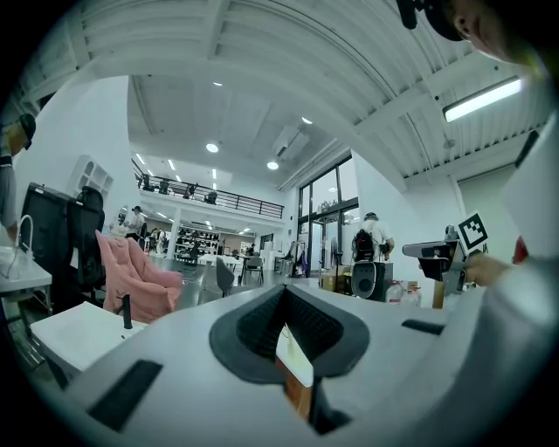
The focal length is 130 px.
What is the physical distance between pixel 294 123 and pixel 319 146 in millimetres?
1409

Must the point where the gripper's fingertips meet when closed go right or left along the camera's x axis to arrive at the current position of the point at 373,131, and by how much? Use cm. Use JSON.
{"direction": "right", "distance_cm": 114.1}

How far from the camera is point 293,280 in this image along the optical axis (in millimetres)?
4307

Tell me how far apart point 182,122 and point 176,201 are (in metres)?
3.44

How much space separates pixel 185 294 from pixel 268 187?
6.41 metres

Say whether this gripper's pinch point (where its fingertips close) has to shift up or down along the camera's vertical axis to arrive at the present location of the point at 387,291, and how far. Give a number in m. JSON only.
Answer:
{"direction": "down", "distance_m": 1.139}

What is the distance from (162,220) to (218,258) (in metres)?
6.85

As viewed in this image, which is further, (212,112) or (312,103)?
(212,112)

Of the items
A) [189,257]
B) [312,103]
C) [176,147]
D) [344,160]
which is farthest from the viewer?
[176,147]

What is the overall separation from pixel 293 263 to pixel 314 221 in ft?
6.38

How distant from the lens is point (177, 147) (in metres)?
5.04

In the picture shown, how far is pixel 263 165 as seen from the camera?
6732 mm

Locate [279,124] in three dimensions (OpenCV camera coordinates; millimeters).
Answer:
(-51, -3802, 4498)

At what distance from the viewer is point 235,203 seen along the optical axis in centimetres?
638.0

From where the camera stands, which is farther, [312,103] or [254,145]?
[254,145]

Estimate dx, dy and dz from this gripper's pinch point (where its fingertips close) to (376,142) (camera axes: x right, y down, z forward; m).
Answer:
(1.389, -1.199, 1.397)

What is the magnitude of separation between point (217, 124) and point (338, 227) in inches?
244.04

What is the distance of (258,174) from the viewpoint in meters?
6.78

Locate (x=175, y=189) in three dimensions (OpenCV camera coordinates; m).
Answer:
(-5.007, -1.525, 5.210)

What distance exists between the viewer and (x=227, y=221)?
247.22 inches

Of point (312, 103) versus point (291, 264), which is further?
point (291, 264)

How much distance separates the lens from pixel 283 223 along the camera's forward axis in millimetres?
7014

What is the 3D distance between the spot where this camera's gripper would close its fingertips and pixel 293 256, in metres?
5.59

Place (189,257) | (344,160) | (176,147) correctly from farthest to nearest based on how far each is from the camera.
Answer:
(176,147), (344,160), (189,257)

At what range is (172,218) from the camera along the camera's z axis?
5714 mm

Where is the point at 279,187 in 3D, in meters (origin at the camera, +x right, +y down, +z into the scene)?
(-0.121, -1.907, 7.288)

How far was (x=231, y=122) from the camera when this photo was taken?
4.45 metres
